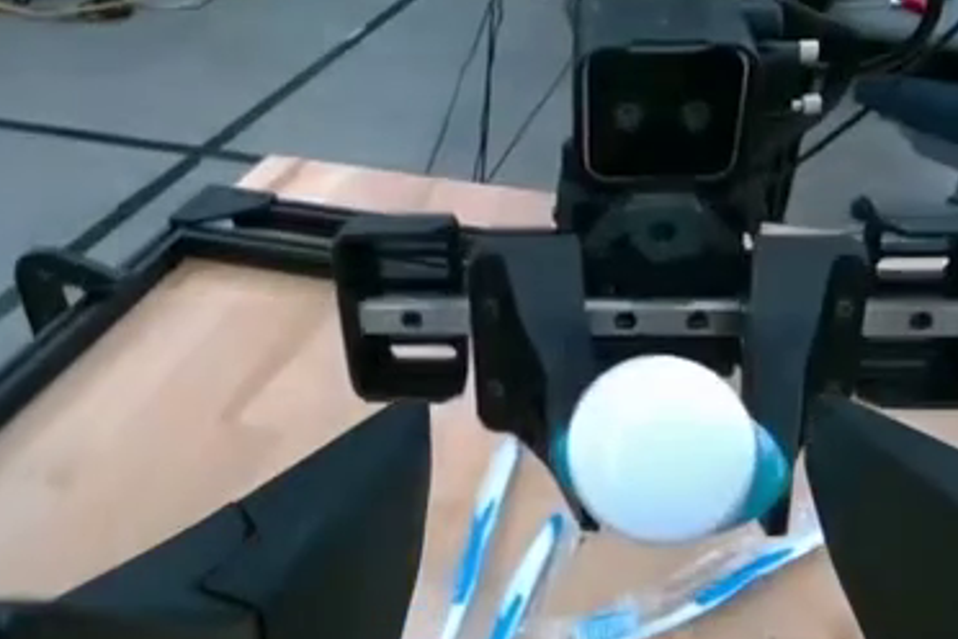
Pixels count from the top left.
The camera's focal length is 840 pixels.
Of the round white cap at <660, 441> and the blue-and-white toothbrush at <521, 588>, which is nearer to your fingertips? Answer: the round white cap
